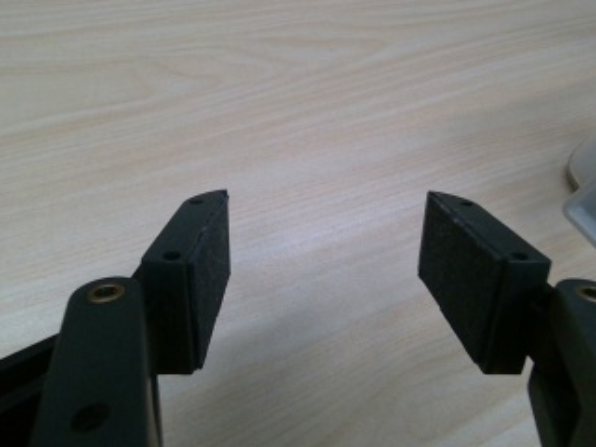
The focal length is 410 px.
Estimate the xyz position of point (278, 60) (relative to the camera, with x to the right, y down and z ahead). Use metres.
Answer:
(-0.010, -0.081, 0.201)

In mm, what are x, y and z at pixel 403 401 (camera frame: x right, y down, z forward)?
(31, 52, 118)

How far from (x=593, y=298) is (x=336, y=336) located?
7.4 centimetres

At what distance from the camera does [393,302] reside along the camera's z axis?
0.135 metres

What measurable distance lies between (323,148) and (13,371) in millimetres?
132

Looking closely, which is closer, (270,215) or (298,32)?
(270,215)

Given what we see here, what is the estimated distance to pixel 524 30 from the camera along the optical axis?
244 mm

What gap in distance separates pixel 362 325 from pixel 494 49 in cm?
18.9

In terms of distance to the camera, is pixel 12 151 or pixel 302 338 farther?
pixel 12 151

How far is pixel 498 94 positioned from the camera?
205mm

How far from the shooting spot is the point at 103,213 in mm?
142

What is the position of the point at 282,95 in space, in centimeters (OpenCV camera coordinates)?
(-0.7, -5.9, 18.6)

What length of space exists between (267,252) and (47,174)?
0.087 metres

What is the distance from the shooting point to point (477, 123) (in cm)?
19.0

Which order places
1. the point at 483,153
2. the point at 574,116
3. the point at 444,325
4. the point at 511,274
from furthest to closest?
the point at 574,116 > the point at 483,153 > the point at 444,325 > the point at 511,274

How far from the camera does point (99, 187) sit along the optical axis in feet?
0.486

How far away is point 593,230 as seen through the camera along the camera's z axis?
5.01 inches

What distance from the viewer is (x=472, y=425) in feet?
0.379

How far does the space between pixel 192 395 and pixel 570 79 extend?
24.6 centimetres

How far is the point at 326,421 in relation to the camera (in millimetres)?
112

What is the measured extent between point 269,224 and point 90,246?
0.198ft

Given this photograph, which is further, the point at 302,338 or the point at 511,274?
the point at 302,338

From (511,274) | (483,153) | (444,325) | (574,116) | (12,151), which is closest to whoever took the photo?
(511,274)
